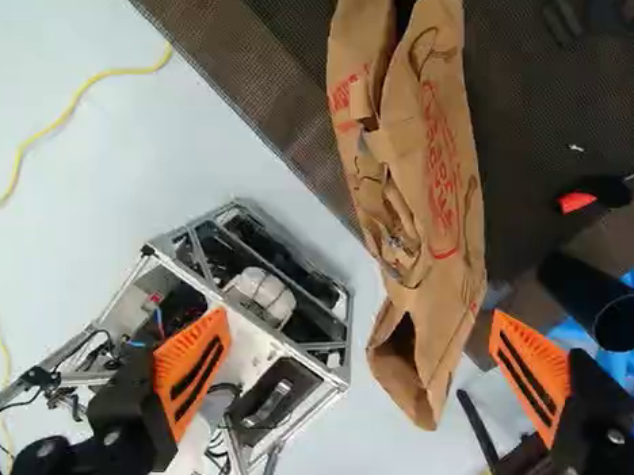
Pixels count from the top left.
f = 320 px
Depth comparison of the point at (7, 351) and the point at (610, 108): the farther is the point at (7, 351).
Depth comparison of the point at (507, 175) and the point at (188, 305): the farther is the point at (188, 305).
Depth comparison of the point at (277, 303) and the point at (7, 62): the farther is the point at (7, 62).
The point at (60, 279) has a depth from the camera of 1.454 m.
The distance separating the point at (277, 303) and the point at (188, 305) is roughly 0.232 m.
